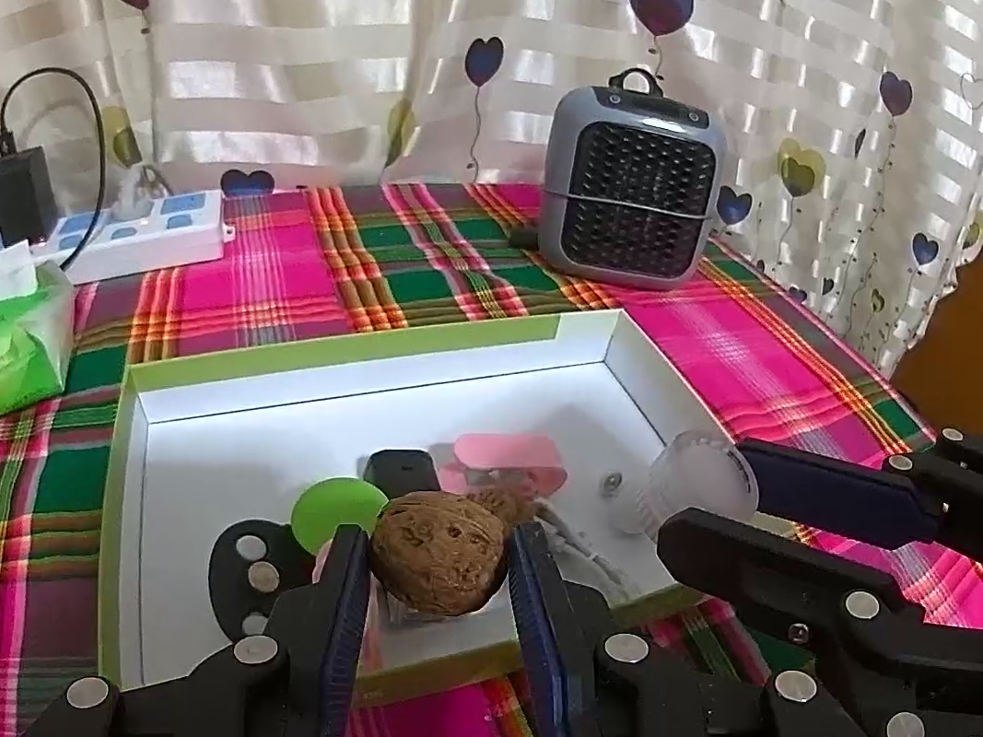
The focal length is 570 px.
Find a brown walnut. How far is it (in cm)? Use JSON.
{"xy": [438, 551], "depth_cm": 10.9}
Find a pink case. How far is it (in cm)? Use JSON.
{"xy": [508, 457], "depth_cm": 21.5}
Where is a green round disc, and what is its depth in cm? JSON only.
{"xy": [337, 508], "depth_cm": 18.2}
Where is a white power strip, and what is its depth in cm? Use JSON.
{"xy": [134, 236], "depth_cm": 33.6}
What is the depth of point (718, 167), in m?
0.314
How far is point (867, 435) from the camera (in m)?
0.279
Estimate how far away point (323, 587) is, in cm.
9.5
